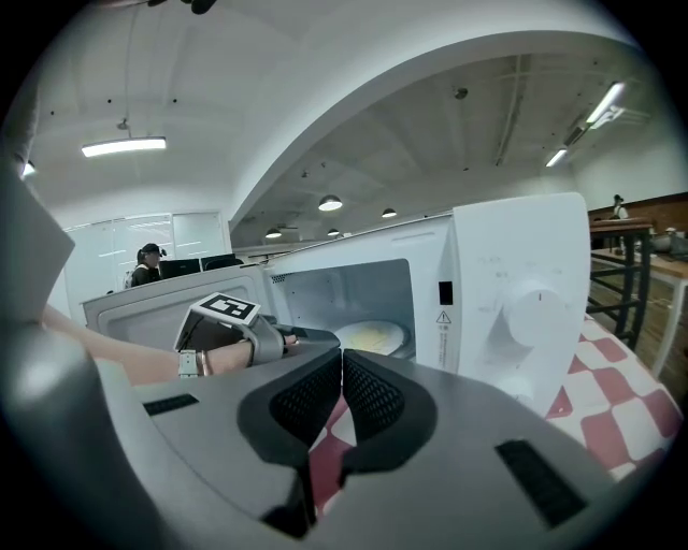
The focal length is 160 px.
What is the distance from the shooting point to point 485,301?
8.8 cm

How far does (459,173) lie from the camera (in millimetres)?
3552

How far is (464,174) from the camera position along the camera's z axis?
3.476m

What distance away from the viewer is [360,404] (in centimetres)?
8.0

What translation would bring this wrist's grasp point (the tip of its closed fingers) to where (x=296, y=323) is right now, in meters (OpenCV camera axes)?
(-0.114, 0.070, 0.265)

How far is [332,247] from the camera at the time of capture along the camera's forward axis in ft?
0.662

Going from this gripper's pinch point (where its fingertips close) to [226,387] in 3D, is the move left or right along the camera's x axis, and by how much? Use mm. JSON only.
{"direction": "left", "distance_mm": 45}

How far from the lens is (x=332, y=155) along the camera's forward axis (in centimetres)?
282.1

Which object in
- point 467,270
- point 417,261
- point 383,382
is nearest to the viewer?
point 383,382

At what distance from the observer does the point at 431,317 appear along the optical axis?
5.64 inches

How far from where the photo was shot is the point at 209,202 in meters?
2.470

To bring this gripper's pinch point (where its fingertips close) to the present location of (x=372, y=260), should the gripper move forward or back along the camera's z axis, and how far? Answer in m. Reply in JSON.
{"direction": "forward", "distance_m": 0.065}

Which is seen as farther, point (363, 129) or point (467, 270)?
point (363, 129)

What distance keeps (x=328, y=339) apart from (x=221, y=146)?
156.56 inches

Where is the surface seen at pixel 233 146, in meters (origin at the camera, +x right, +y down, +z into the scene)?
(-2.188, -2.463, 2.293)

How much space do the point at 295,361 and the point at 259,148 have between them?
2.666 metres

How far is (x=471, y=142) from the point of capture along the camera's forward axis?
235.2 cm

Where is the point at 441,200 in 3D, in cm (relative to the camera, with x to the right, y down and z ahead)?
(280.8, -215.6, 416.7)

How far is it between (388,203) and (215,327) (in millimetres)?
5820

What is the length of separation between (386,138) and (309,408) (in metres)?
3.642

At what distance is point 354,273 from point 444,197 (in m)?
5.086

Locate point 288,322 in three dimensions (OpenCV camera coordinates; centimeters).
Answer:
(-12.9, 11.2, 34.3)

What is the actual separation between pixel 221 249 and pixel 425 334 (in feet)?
11.972

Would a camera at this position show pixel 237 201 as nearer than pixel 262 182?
No

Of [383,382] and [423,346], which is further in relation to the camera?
[423,346]

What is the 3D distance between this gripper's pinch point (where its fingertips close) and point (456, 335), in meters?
0.113

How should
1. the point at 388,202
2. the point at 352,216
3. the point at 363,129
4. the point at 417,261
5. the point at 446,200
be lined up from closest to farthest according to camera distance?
the point at 417,261 → the point at 363,129 → the point at 446,200 → the point at 388,202 → the point at 352,216
